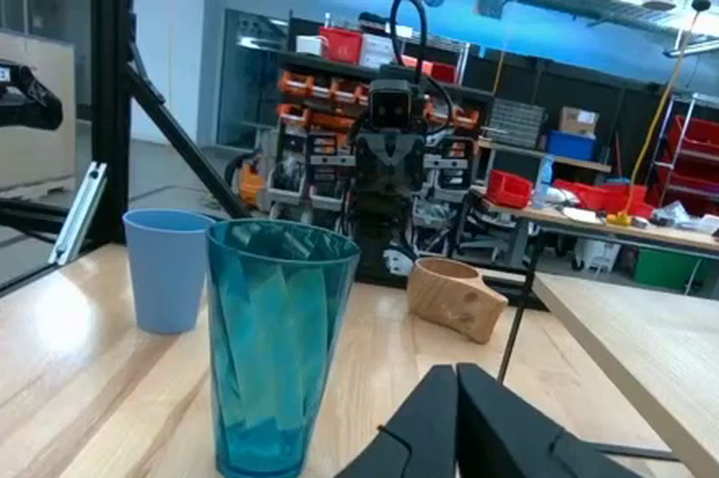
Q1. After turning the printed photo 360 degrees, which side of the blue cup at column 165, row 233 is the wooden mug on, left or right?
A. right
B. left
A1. A

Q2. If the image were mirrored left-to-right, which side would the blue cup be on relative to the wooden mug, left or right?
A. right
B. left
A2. A

